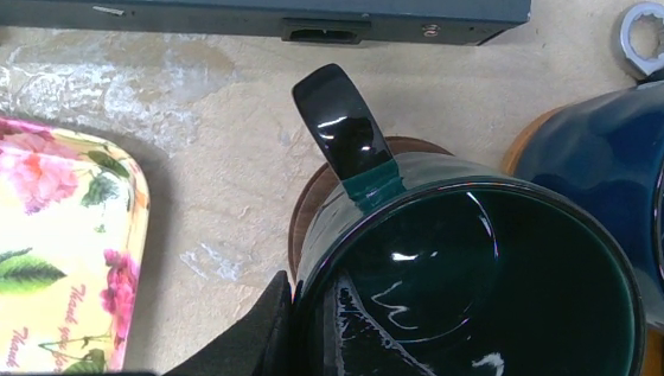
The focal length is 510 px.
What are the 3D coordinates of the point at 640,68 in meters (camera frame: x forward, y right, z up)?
(0.223, 0.138, 0.053)

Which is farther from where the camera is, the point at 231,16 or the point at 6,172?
the point at 6,172

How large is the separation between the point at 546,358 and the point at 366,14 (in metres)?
0.123

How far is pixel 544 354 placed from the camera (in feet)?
0.497

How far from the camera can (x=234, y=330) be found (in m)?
0.098

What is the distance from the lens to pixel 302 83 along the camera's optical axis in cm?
13.1

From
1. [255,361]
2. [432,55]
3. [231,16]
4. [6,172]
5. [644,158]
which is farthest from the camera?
[432,55]

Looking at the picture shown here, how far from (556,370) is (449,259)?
0.158 ft

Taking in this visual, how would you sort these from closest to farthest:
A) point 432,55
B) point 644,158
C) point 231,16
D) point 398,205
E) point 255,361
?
1. point 255,361
2. point 398,205
3. point 644,158
4. point 231,16
5. point 432,55

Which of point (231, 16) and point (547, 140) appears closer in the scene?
point (231, 16)

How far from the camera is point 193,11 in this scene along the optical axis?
0.168 metres

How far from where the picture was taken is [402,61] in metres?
0.216

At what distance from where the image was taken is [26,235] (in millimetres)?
194

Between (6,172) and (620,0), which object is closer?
(6,172)

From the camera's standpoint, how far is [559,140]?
189 mm

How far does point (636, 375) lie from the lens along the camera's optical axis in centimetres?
12.5

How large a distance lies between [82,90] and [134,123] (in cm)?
2.3

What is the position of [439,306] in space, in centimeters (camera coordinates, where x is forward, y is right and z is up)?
(17.8, 3.8, -4.2)

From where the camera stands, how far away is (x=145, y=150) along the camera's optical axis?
203 millimetres

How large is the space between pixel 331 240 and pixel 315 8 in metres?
0.086

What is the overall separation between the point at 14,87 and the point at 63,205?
49mm

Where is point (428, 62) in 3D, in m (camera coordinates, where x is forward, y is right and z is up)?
(0.218, 0.042, 0.054)

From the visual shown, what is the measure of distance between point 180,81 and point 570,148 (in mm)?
150
